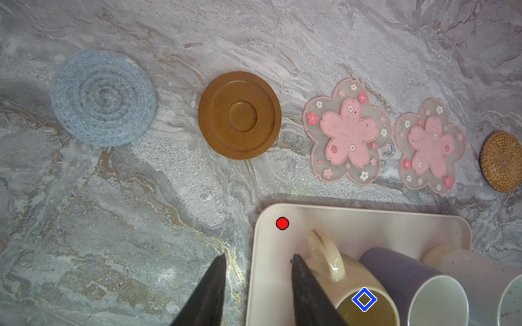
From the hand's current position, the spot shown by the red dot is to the right.
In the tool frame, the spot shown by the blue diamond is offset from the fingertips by 0.125m right, 0.144m down and 0.060m forward.
